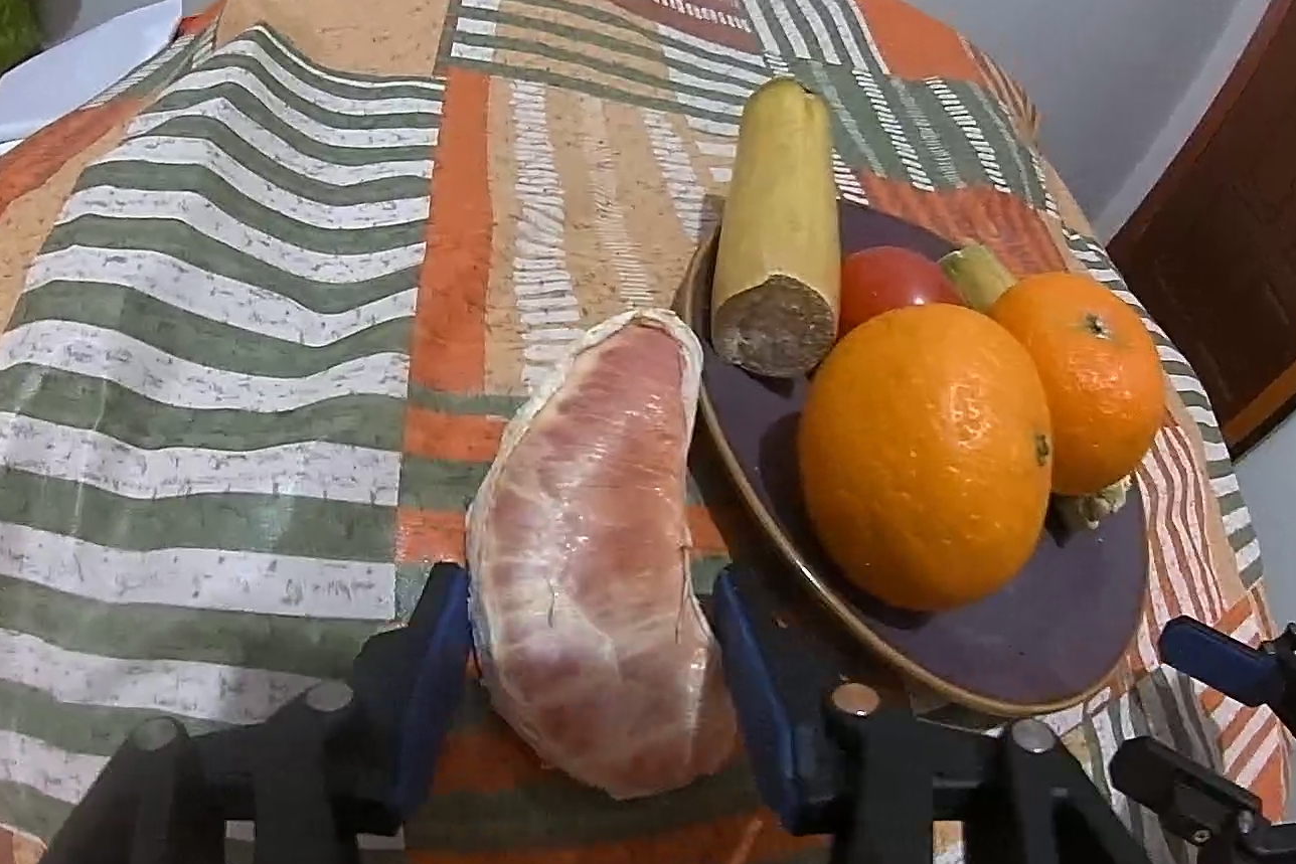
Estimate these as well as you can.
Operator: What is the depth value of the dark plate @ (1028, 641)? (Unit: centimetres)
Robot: Close to 13.4 centimetres.
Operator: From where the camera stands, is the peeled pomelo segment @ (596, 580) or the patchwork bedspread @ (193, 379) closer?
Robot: The peeled pomelo segment.
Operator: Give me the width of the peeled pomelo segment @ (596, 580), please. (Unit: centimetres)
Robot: Probably around 4.1 centimetres.
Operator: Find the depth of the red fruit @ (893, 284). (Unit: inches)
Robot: Maybe 5.9 inches.
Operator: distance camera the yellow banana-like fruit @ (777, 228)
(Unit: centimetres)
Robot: It's about 14.7 centimetres away.
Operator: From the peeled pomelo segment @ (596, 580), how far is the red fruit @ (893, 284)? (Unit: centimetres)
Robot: Just about 11.1 centimetres.
